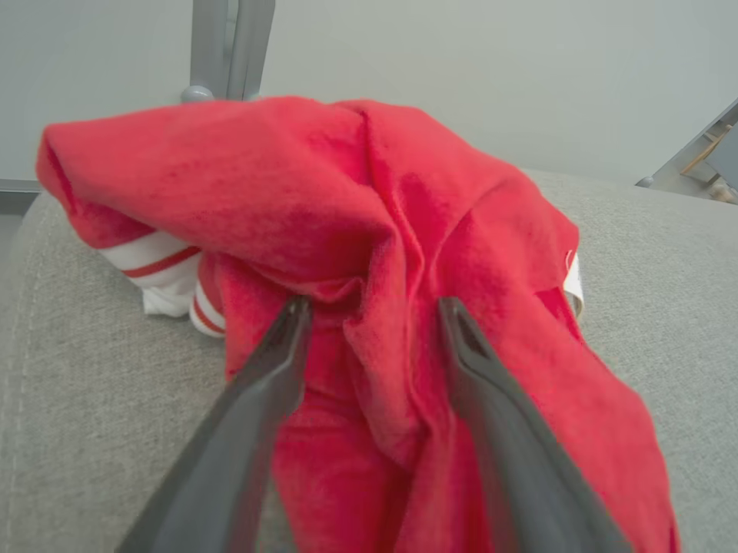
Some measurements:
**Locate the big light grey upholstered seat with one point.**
column 713, row 322

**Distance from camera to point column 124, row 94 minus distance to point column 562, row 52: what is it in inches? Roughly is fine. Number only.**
-4

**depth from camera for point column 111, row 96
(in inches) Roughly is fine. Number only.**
17

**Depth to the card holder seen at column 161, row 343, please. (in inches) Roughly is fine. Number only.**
no card holder in this image

